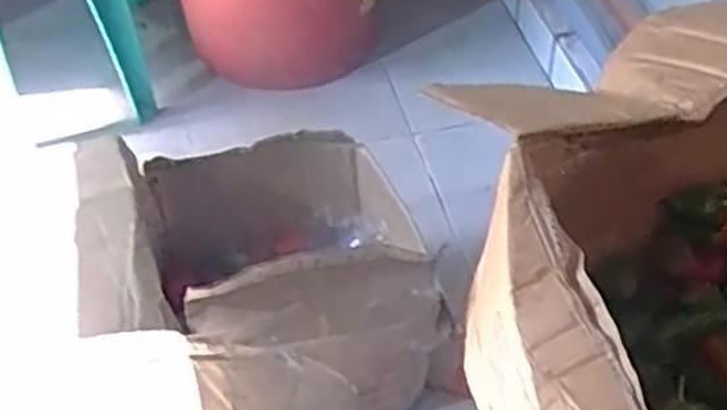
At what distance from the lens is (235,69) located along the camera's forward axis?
210.1 cm

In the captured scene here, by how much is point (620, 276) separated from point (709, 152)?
14.4cm

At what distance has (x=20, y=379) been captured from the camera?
2.211m

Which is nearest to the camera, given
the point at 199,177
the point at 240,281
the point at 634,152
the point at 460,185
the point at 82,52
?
the point at 634,152

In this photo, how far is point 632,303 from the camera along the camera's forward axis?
81.4 cm

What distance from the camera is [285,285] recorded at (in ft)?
3.358

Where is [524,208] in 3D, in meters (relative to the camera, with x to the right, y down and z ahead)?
(0.110, 0.003, 0.601)

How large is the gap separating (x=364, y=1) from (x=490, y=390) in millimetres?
1343

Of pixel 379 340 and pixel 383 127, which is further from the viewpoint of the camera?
pixel 383 127

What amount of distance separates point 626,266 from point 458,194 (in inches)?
31.23

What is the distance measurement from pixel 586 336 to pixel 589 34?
131.5cm

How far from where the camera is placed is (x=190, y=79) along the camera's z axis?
1.869 metres

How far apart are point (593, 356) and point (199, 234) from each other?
3.004ft

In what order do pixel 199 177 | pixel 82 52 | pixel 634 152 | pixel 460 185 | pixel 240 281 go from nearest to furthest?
pixel 634 152 < pixel 240 281 < pixel 199 177 < pixel 460 185 < pixel 82 52

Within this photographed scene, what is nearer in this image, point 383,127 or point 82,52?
point 383,127

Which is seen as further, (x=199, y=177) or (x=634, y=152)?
(x=199, y=177)

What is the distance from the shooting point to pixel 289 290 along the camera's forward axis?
3.363ft

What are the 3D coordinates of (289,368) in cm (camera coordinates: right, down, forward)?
(-8.6, 19.5, 107.4)

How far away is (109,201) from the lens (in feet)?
3.587

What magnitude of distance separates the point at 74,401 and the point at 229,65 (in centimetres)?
90.6

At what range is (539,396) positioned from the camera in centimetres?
54.0

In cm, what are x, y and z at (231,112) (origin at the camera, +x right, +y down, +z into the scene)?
(-24.7, -17.4, 177.9)

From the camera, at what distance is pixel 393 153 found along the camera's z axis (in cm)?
169.1
